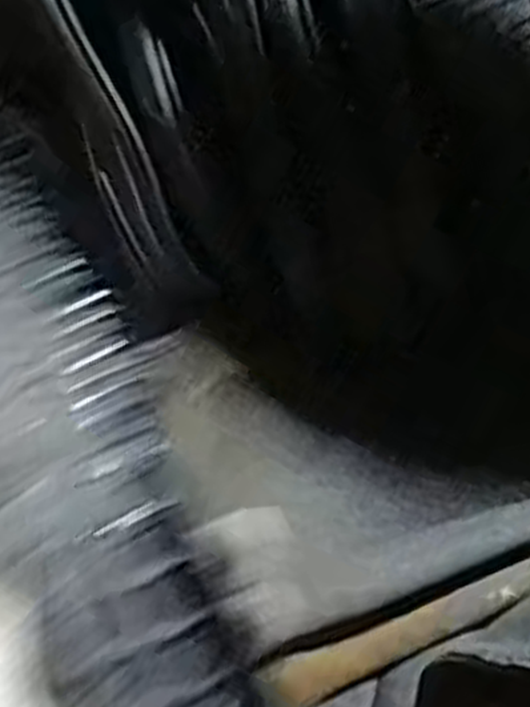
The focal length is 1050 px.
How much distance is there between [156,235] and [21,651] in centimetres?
22.1

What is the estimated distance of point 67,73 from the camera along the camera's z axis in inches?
17.33

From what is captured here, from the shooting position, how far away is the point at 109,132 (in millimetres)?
447

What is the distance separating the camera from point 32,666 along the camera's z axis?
29.3 cm

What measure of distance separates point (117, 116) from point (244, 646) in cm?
23.0

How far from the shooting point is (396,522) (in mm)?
469

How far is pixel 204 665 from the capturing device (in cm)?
33.2

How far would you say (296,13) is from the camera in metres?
0.437

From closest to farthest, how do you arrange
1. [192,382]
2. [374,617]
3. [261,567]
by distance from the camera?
[261,567]
[374,617]
[192,382]

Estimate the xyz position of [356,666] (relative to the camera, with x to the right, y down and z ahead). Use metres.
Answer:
(0.036, 0.125, 0.416)

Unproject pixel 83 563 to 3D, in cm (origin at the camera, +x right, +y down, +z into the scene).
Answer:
(-5.7, 6.6, 32.6)

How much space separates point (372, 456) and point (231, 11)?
0.207m

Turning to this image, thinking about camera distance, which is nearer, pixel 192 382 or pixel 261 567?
pixel 261 567

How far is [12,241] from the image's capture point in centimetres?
36.6

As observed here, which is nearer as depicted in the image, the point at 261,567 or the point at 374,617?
the point at 261,567

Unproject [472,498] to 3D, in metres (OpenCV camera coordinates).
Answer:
(0.095, 0.067, 0.481)

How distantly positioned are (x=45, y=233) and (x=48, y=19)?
0.111 metres

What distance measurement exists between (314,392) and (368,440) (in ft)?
0.111

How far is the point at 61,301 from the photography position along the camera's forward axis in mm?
370

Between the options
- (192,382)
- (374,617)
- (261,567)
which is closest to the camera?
(261,567)

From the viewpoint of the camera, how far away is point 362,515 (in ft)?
1.533

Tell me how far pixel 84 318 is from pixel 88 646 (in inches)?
4.62
